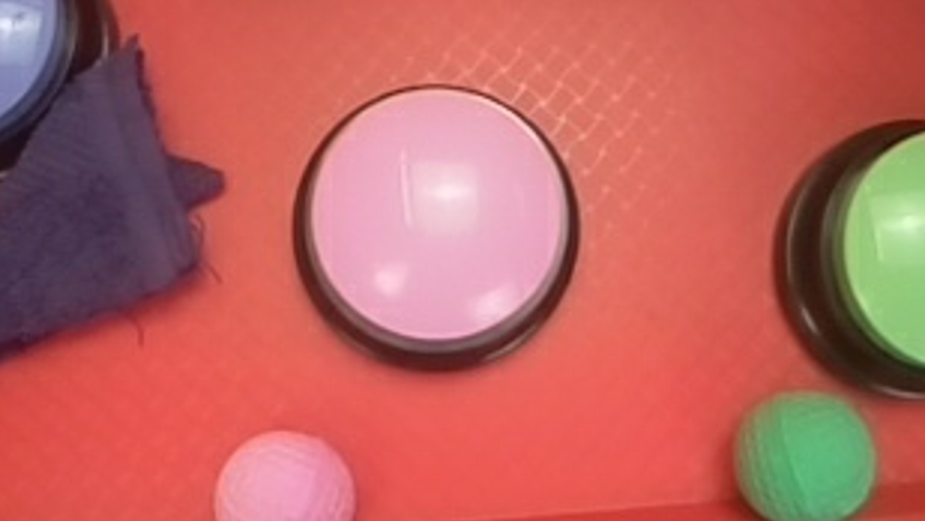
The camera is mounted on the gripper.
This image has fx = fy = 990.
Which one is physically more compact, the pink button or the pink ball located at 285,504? pink ball
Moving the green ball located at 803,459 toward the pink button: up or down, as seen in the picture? up
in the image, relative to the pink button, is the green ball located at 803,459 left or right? right
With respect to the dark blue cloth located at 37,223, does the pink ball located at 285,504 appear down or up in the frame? down
